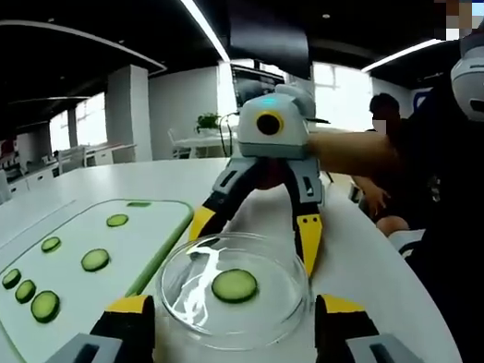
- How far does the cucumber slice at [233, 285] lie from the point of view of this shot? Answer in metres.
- 0.132 metres
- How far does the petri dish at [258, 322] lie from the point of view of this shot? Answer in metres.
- 0.108 metres
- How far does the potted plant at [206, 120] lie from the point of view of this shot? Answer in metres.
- 2.681 metres
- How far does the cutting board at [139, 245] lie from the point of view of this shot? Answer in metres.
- 0.182 metres
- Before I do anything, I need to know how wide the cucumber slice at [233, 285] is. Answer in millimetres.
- 33 millimetres
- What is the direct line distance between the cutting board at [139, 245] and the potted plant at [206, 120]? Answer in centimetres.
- 281.2 centimetres
